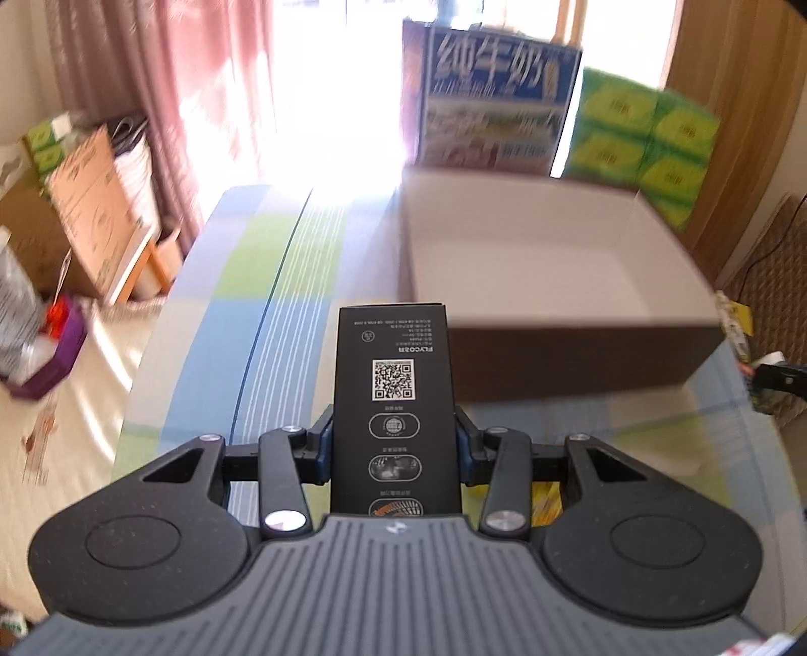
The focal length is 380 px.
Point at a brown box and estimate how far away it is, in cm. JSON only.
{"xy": [85, 217], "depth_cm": 72.9}
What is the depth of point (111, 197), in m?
0.875
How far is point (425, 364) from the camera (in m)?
0.129
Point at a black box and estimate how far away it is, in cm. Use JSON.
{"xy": [393, 395], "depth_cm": 12.4}
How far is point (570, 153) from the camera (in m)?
0.507
